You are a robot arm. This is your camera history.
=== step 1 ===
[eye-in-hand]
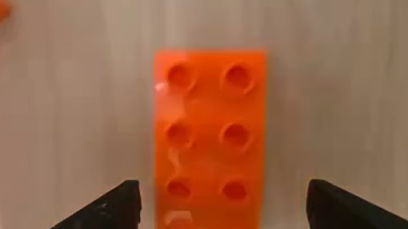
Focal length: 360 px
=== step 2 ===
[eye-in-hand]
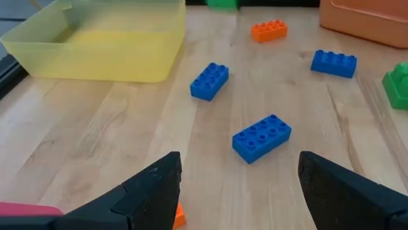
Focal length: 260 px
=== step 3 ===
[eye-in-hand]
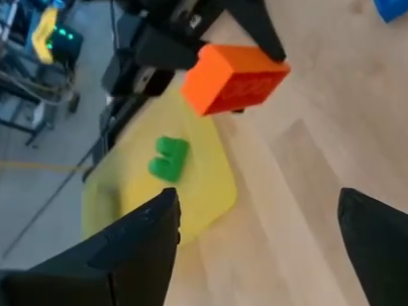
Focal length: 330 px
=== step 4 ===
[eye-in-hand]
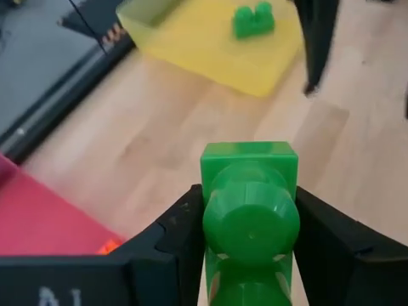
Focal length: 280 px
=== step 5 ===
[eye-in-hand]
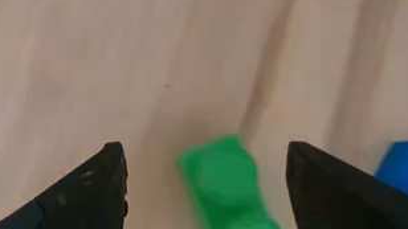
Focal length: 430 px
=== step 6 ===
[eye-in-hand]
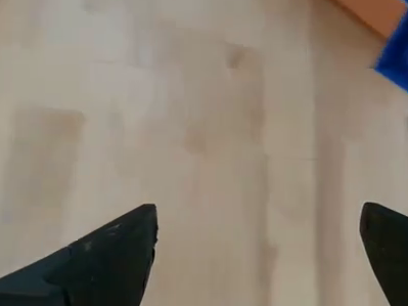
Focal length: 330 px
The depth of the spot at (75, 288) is six centimetres.
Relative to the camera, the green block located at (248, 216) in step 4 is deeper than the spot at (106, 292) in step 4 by four centimetres.
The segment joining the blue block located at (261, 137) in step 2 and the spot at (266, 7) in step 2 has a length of forty-two centimetres.
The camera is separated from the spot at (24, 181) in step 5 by twenty-one centimetres.
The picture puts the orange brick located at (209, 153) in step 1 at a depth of ten centimetres.
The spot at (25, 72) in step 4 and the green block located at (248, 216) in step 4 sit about two hundred fifteen centimetres from each other.
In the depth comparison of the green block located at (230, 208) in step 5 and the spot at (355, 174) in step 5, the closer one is the spot at (355, 174) in step 5.
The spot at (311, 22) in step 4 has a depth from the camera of fifteen centimetres.
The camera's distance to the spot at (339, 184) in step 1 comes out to twelve centimetres.
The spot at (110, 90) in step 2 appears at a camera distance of forty centimetres.
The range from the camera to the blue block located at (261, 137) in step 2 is twenty-nine centimetres.
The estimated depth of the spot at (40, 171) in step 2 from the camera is thirty centimetres.
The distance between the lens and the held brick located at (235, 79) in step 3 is sixteen centimetres.
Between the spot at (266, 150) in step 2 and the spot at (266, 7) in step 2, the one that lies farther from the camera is the spot at (266, 7) in step 2.
